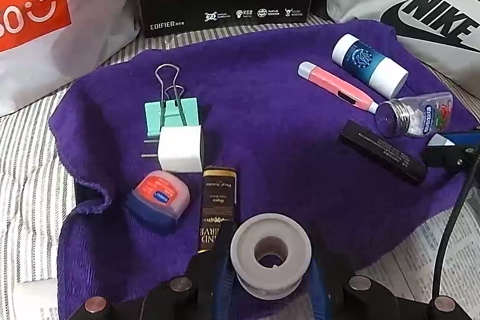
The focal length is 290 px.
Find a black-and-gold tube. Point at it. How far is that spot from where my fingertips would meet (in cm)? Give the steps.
Where the fingertips would meet: at (268, 231), depth ≈ 13.1 cm
Black-and-gold tube: at (217, 202), depth ≈ 17.3 cm
Forward = object depth − fingertip depth = 17.3 − 13.1 = 4.2 cm
Right of the fingertips ≈ -3.2 cm
Down from the fingertips ≈ -0.7 cm
Total distance = √(forward² + right² + down²) = √(4.2² + (-3.2)² + (-0.7)²) = 5.3 cm
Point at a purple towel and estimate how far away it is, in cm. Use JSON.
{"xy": [273, 95], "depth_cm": 24.7}
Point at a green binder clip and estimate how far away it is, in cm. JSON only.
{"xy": [170, 112], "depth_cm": 20.3}
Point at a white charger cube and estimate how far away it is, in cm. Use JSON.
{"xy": [180, 149], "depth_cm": 17.6}
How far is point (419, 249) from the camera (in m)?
0.183
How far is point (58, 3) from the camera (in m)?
0.151
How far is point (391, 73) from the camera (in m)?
0.242
